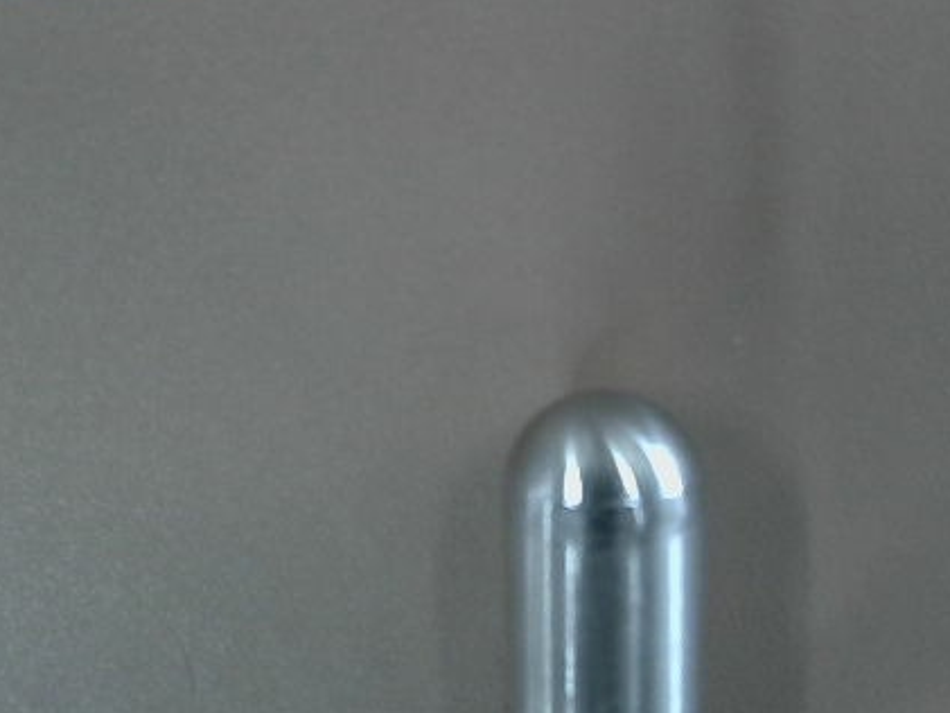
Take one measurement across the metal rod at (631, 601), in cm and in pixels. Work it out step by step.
Real size ≈ 2.4 cm
Opposite edges: (513, 601), (696, 601)
Size in pixels = 696 − 513 = 183 px
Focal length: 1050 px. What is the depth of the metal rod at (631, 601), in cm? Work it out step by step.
Depth = focal length × real size / size in pixels = 1050 × 2.4 / 183 = 13.8 cm
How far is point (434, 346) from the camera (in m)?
0.140
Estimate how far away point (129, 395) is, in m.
0.143
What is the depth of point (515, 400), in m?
0.142
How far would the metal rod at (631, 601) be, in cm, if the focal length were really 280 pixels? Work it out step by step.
Depth = focal length × real size / size in pixels = 280 × 2.4 / 183 = 3.7 cm
